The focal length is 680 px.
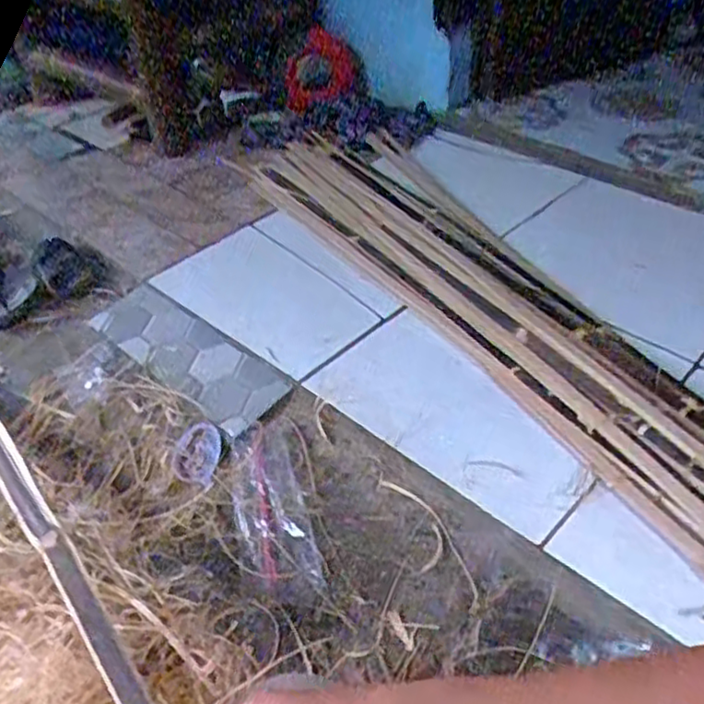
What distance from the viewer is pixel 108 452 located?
3.056ft

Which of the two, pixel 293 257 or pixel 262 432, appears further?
pixel 293 257

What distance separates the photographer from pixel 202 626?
75.3 cm

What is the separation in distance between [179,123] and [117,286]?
0.52 meters

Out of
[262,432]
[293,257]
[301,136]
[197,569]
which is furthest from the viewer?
[301,136]

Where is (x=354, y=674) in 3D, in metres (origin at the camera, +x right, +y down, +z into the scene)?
(0.002, 0.339, 0.715)

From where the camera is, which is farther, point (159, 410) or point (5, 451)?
point (159, 410)

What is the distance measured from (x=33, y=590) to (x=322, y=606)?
32.0 centimetres

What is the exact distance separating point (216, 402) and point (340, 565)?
305 mm

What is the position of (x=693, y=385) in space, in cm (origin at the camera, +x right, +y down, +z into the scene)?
(47.4, 4.7, 94.7)

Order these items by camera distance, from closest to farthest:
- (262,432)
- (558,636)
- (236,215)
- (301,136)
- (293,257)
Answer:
(558,636) < (262,432) < (293,257) < (236,215) < (301,136)

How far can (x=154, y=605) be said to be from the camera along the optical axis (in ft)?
2.52

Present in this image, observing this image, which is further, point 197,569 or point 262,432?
point 262,432

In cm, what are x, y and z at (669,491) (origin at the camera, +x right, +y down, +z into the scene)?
(35.4, 15.6, 75.9)

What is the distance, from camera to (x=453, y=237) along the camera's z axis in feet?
3.91

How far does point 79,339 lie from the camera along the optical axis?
1.10 meters

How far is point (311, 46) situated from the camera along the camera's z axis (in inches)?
54.92

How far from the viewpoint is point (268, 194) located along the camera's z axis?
1.31 meters

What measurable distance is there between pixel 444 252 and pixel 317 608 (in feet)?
2.03

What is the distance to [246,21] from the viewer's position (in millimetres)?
1403

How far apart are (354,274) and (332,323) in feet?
0.30

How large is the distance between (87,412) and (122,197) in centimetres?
60.6

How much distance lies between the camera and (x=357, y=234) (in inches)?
46.76
